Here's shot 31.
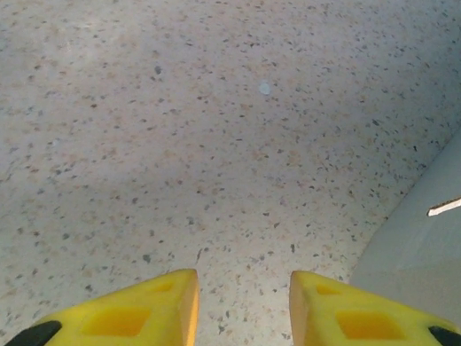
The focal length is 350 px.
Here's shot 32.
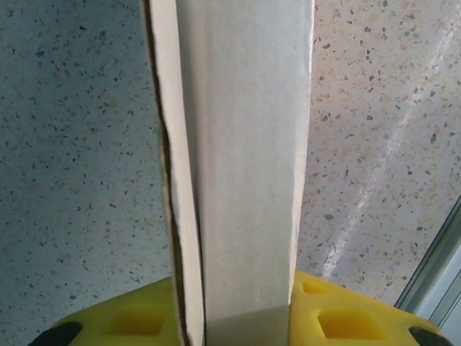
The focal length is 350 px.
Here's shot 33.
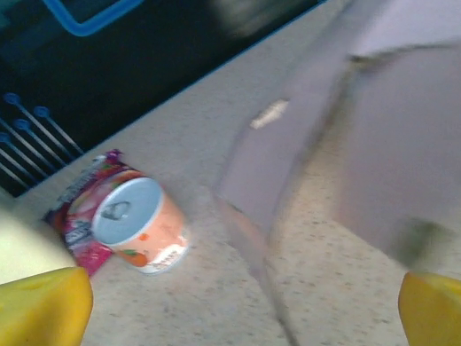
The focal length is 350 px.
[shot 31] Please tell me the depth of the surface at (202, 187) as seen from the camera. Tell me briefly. The surface at (202, 187) sits about 0.181 m away.
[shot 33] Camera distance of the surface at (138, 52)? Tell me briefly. Approximately 0.554 m.
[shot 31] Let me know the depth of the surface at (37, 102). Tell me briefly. That's 0.181 m.
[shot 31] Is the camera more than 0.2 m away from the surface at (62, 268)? no
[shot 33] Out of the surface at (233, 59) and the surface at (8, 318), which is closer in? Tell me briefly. The surface at (8, 318), by the look of it.
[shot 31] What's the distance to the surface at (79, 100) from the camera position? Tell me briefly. 0.185 m or so.
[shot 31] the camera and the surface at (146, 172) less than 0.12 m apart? no
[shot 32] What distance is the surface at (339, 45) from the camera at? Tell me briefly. Somewhere near 0.182 m.
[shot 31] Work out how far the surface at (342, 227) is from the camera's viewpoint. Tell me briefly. Estimated at 0.187 m.
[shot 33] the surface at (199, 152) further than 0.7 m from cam no
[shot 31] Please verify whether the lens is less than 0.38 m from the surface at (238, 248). yes
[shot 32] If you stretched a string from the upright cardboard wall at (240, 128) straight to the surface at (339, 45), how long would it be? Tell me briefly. Approximately 0.147 m.
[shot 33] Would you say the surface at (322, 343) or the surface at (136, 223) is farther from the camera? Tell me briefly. The surface at (136, 223).
